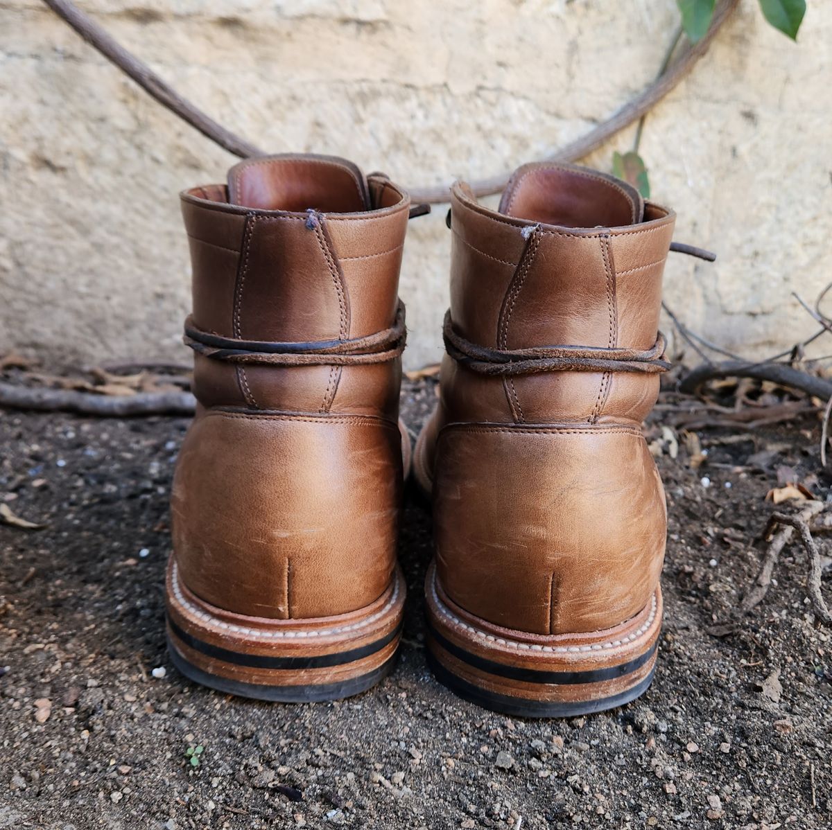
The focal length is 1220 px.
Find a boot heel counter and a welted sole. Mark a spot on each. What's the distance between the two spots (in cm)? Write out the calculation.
Boot heel counter: at (548, 524), depth ≈ 39.1 cm
Welted sole: at (283, 646), depth ≈ 40.3 cm
Difference across the image ≈ 9.6 cm
Depth difference = 40.3 - 39.1 = 1.2 cm
Straight-line distance = sqrt(difference across the image^2 + depth difference^2) = sqrt(9.6^2 + 1.2^2) = 9.7 cm
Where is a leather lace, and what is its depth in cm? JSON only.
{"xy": [552, 357], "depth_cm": 39.4}
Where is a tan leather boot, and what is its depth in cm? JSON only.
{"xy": [548, 447], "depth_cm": 39.3}
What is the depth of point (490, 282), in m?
0.40
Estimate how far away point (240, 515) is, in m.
0.40
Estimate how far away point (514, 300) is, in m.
0.40
